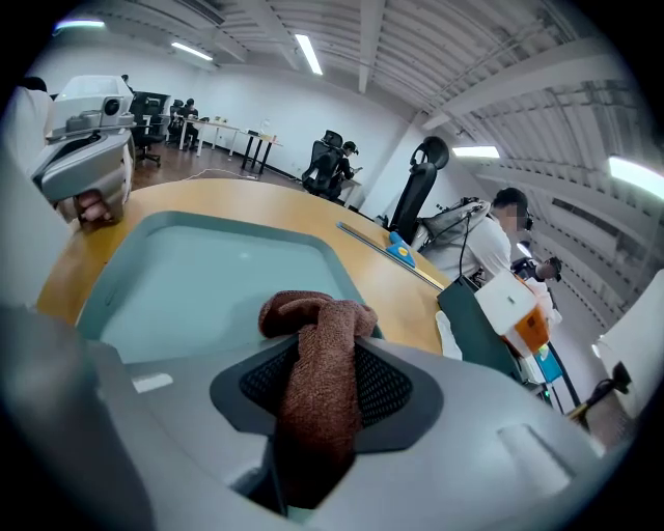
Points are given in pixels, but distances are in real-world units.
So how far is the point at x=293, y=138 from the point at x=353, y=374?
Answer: 4253mm
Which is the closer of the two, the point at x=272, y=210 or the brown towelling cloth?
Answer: The brown towelling cloth
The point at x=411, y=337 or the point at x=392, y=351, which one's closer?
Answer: The point at x=392, y=351
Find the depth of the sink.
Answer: Not found
